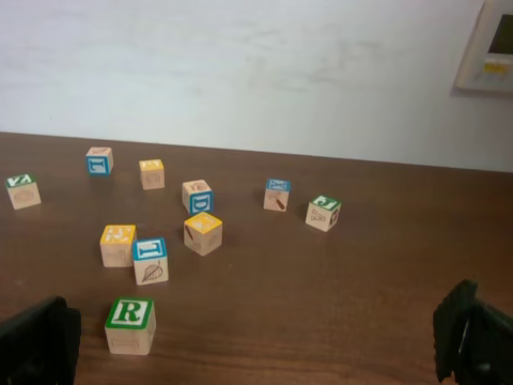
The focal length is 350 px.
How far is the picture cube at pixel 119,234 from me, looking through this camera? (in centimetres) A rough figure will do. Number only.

34

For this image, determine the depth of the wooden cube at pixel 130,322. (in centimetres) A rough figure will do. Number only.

26

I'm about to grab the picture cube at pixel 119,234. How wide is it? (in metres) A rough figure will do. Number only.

0.03

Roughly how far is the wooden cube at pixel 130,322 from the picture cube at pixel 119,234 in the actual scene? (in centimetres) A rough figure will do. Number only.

11

